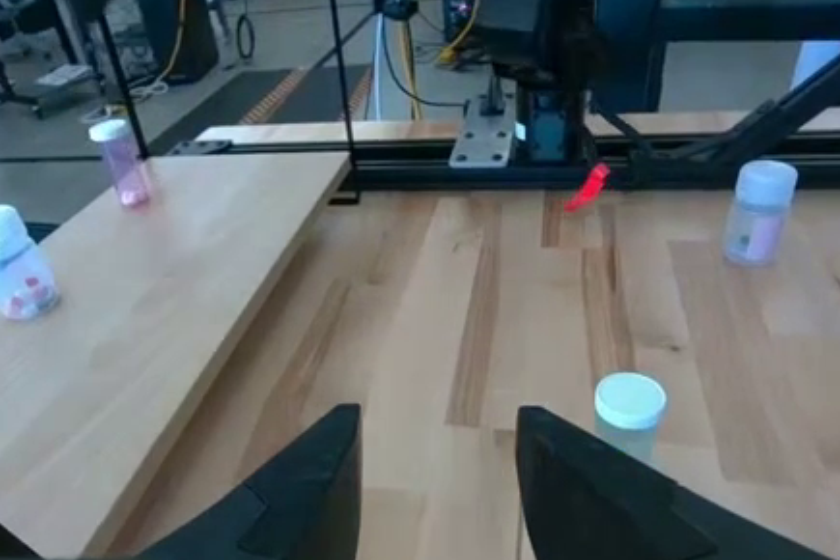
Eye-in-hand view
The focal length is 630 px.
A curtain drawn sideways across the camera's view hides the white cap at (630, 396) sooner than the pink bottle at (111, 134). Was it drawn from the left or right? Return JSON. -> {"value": "right"}
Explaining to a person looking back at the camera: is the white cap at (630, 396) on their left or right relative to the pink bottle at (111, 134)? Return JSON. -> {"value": "left"}
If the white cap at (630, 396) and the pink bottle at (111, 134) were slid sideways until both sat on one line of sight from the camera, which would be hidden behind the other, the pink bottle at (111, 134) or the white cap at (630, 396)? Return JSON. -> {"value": "the pink bottle"}
